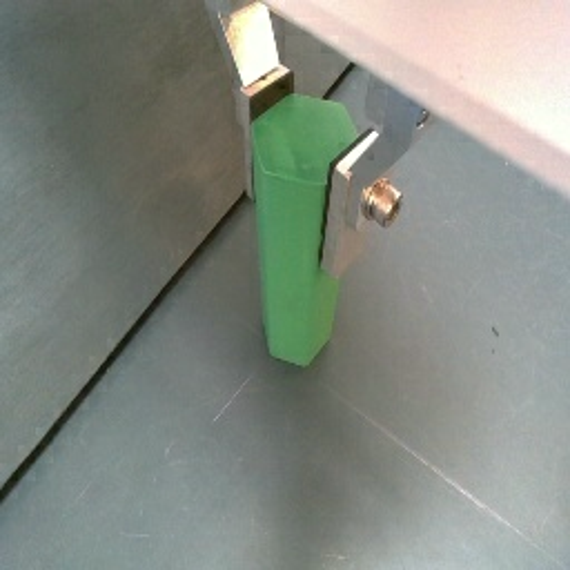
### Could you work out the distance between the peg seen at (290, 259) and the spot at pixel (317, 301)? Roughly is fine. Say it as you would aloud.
Twenty-eight millimetres

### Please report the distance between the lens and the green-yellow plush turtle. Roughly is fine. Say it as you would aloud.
No green-yellow plush turtle in this image

